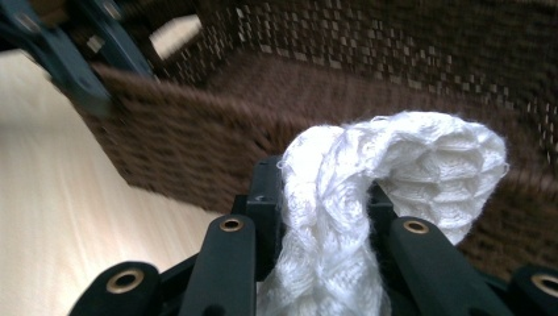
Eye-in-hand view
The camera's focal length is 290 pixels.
Question: how far away is the point at (540, 16) from the camera in this shot
Answer in millimetres. No need to be exact. Digits only.
Answer: 280

Question: Check which of the point at (53, 74) and the point at (304, 181) is farther from the camera.
Answer: point at (53, 74)

Question: Determine whether the point at (466, 69) or the point at (540, 286) is closer to the camera.
Answer: point at (540, 286)

Question: Guess how far the point at (262, 275) is from the lens. Answer in millimetres. No need to be exact. Digits only.
Answer: 78

Question: What is the depth value of the point at (165, 296) (millimetres)? No need to be exact. Digits only.
Answer: 61

